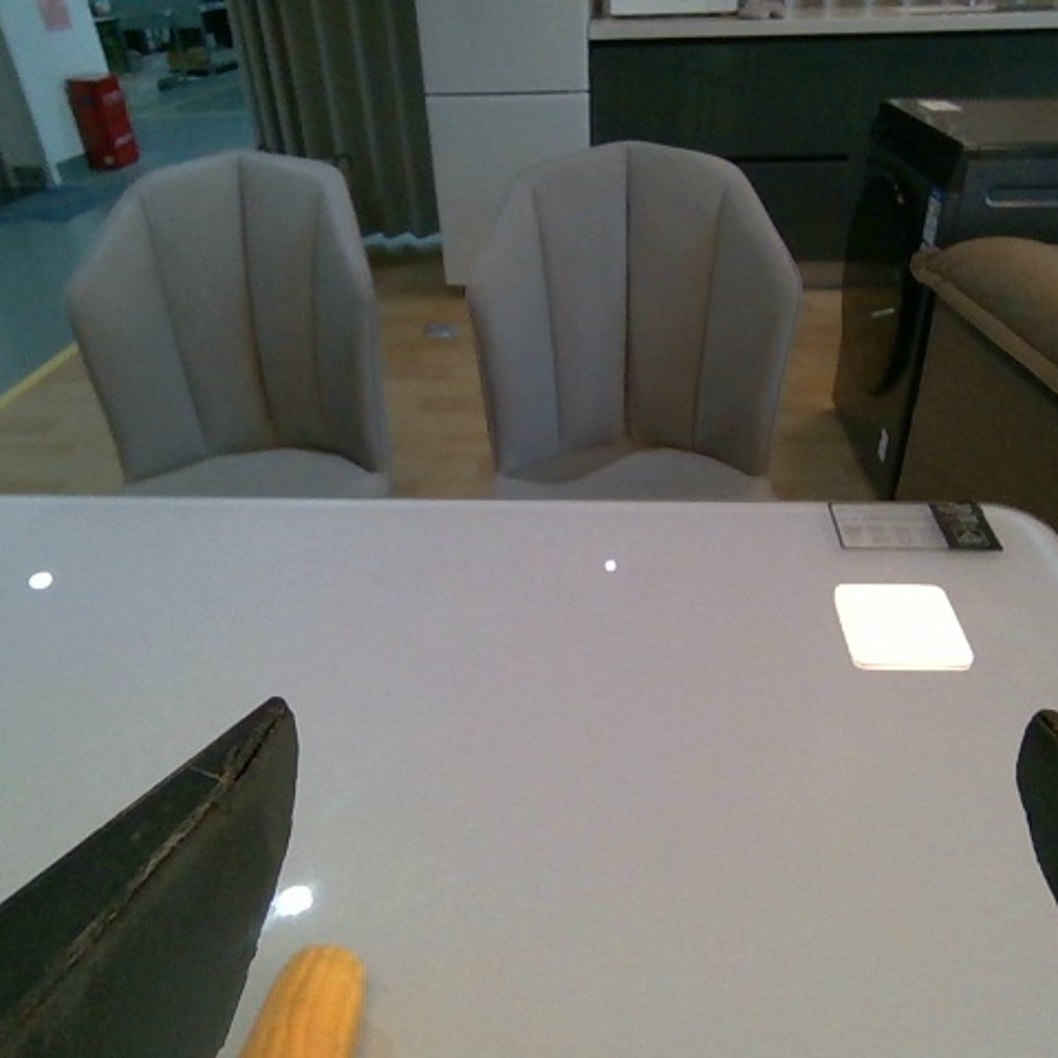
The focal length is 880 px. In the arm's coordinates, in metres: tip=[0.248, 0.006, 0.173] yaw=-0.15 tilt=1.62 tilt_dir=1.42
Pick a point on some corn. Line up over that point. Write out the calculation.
Corn: pixel (307, 1019)
Where the gripper would land: below the image
Offset right in the image ~ -0.136 m
Offset up in the image ~ 0.158 m
Image right, in the arm's axes = (cos(yaw), sin(yaw)) = (cos(-0.15), sin(-0.15)) = (0.989, -0.149)
Image up, in the arm's axes = (-sin(yaw), cos(yaw)) = (0.149, 0.989)
Move = offset right * image right + offset up * image up = -0.136 * (0.989, -0.149) + 0.158 * (0.149, 0.989) = (-0.111, 0.177) m
Target = tip + move = (0.248, 0.006) + (-0.111, 0.177) = (0.137, 0.183) m
Distance to move = sqrt((-0.111)**2 + 0.177**2) = 0.209 m
Lined up before moving (within 0.02 m)? 0.209 >= 0.02, so no
